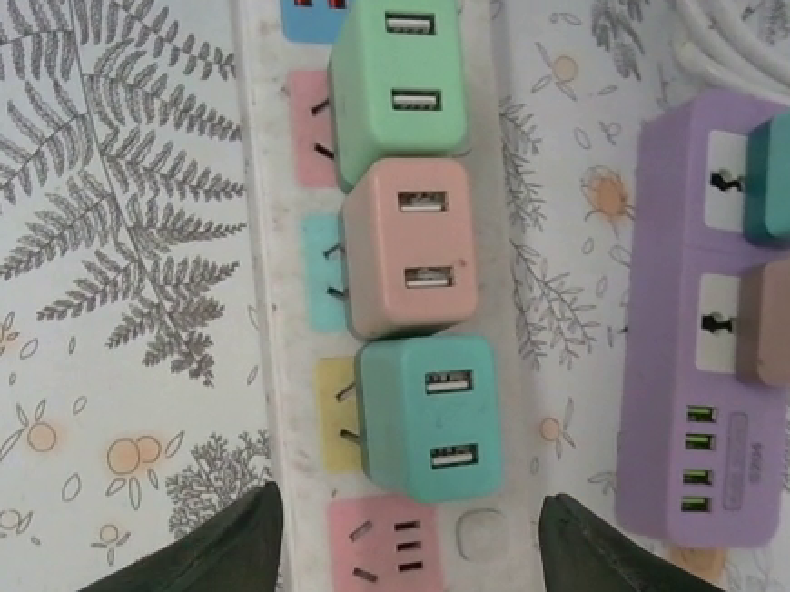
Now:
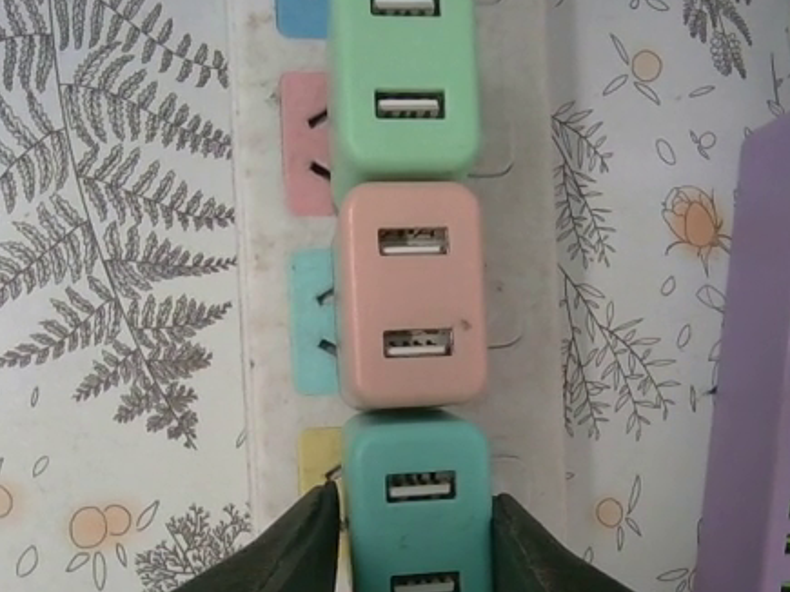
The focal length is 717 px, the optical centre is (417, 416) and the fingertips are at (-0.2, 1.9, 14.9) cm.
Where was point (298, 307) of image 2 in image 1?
[309, 261]
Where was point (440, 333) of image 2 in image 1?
[442, 270]
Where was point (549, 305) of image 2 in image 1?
[504, 259]
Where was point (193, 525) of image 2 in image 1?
[214, 451]
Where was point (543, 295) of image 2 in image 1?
[500, 250]
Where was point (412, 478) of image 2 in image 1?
[442, 376]
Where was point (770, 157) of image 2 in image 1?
[661, 143]
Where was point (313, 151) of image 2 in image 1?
[316, 135]
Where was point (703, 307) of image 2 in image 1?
[615, 263]
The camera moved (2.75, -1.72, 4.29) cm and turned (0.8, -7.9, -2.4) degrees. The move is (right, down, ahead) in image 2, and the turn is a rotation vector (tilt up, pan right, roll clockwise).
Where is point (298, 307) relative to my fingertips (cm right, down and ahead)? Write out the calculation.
In image 1: (309, 261)
Lens distortion: small
With the camera's turn undone = (309, 261) rotated by (-0.8, 7.9, 2.4) degrees = (415, 271)
Shift in x = 415 − 298 = 117 px
Pixels from centre = 415 − 417 = -2 px
Depth = (focal length × move right − pixels from centre × move ahead) ÷ shift = (717 × 2.75 − (-2) × 4.29) ÷ 117 = (1971.75 − (-8.58)) ÷ 117 = 1980.33 ÷ 117 = 16.9 cm
Right of the camera = (x − centre x) × depth ÷ focal length = (298 − 417) × 16.9 ÷ 717 = -2.8 cm
Down from the camera = (y − centre y) × depth ÷ focal length = (307 − 416) × 16.9 ÷ 717 = -2.6 cm
Offset = (right, down, depth) − fingertips = (-2.8, -2.6, 16.9) − (-0.2, 1.9, 14.9) = (-2.6, -4.5, 2.0) cm
Between the fingers? no
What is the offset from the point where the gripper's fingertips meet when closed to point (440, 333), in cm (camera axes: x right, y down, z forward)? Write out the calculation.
In image 1: (442, 270)
Lens distortion: small
With the camera's turn undone = (442, 270) rotated by (-0.8, 7.9, 2.4) degrees = (548, 282)
Shift in x = 548 − 440 = 108 px
Pixels from centre = 548 − 417 = 131 px
Depth = (focal length × move right − pixels from centre × move ahead) ÷ shift = (717 × 2.75 − 131 × 4.29) ÷ 108 = (1971.75 − 561.99) ÷ 108 = 1409.76 ÷ 108 = 13.1 cm
Right of the camera = (x − centre x) × depth ÷ focal length = (440 − 417) × 13.1 ÷ 717 = 0.4 cm
Down from the camera = (y − centre y) × depth ÷ focal length = (333 − 416) × 13.1 ÷ 717 = -1.5 cm
Offset = (right, down, depth) − fingertips = (0.4, -1.5, 13.1) − (-0.2, 1.9, 14.9) = (0.6, -3.4, -1.8) cm
Between the fingers? no
